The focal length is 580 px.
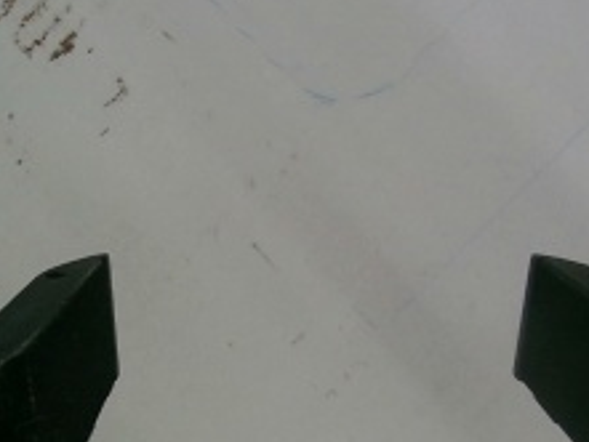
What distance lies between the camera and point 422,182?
0.25 metres

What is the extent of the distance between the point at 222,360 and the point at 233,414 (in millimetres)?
24

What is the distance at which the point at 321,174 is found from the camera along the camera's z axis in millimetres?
255

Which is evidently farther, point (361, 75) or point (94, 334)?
point (361, 75)

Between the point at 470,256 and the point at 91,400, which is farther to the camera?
the point at 470,256

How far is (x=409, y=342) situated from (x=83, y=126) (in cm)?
17.2

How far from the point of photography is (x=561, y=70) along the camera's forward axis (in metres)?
0.26

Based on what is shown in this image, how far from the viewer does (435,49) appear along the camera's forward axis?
25.9 centimetres

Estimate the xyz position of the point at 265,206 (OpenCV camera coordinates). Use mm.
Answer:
(-13, -6, 254)

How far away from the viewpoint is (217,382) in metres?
0.25

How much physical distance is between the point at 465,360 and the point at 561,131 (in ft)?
0.35

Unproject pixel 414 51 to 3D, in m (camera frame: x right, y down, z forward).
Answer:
(0.052, -0.073, 0.259)

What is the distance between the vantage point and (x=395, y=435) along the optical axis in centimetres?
24.5

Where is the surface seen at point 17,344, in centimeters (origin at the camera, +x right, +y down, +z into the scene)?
(-3.4, 1.5, 6.9)

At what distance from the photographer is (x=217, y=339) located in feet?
0.82

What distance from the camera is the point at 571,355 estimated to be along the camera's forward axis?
0.289ft

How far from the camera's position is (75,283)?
0.290 feet

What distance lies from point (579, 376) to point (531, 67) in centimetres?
20.2

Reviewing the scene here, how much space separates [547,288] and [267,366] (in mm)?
170

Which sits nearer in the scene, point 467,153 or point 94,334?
point 94,334

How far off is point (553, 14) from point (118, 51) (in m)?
0.19
